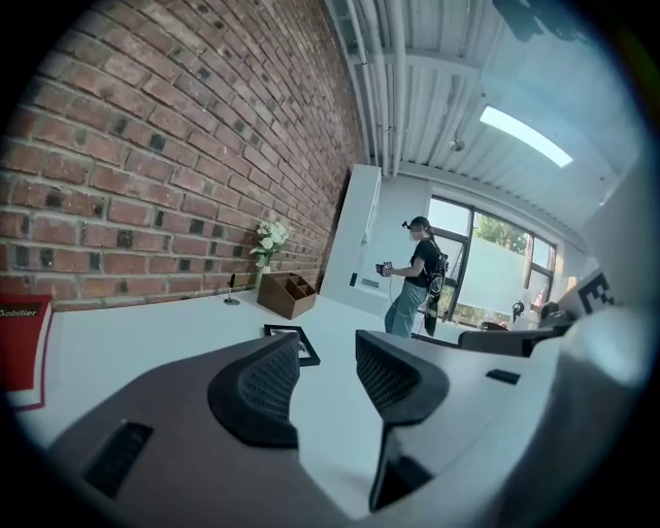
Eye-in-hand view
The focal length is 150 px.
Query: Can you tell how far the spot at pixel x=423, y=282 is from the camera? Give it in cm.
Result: Depth: 130 centimetres.
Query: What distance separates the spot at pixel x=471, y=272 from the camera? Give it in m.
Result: Its depth is about 2.28 metres.
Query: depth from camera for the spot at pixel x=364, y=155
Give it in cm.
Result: Estimated at 185 centimetres.
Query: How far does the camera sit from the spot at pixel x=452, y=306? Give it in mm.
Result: The spot at pixel x=452, y=306 sits about 2329 millimetres away.
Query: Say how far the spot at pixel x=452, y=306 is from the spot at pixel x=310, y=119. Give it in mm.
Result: Straight line: 3298 millimetres.
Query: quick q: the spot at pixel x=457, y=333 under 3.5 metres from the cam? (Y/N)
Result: Y
